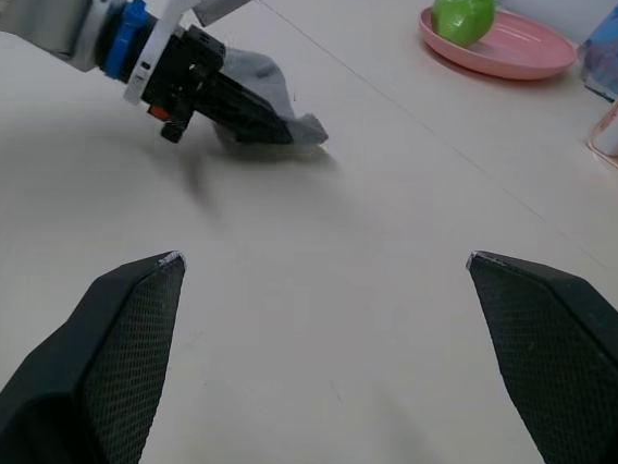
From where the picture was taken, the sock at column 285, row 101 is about 333 millimeters away.
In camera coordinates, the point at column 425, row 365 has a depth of 218 millimeters.
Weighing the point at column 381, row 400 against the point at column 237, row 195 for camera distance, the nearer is the point at column 381, row 400.
